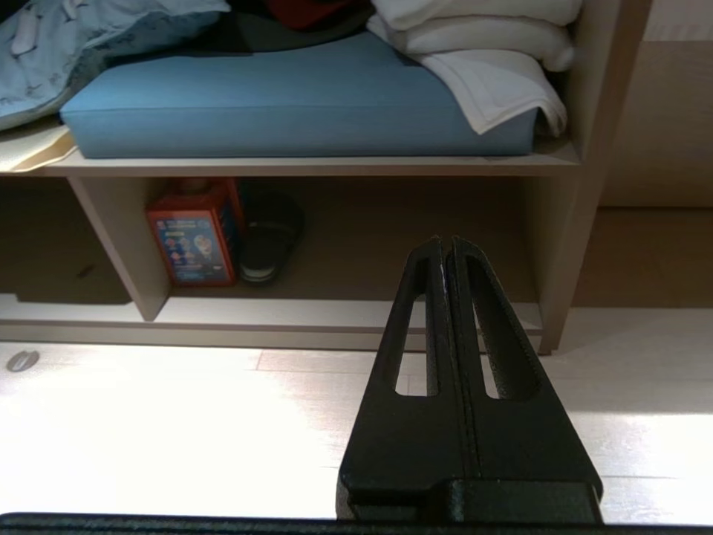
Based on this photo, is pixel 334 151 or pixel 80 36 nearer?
pixel 334 151

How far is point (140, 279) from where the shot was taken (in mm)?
972

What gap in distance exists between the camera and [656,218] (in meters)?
1.214

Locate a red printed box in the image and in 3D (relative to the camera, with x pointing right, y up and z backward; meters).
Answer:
(191, 238), at (-0.327, 0.059, -1.004)

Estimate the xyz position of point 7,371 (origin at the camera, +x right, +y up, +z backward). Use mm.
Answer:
(-709, -212, -1051)

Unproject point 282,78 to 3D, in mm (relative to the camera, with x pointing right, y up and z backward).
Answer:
(-112, 292, -764)

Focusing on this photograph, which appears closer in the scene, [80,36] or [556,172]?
[556,172]

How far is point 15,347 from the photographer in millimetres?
1099

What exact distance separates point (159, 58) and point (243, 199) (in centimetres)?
37.2

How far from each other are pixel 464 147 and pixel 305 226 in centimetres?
57.8

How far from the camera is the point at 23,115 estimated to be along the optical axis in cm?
86.0

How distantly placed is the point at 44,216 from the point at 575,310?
4.382ft

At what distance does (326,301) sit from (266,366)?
0.581 feet

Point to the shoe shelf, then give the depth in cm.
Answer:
[342,316], 97.6 cm

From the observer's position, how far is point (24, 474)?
0.872 metres

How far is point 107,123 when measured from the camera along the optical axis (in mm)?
762

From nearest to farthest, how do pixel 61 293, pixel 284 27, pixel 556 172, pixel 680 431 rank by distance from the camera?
pixel 556 172 → pixel 680 431 → pixel 284 27 → pixel 61 293

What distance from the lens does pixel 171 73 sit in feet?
2.642

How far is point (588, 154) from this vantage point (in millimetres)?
664
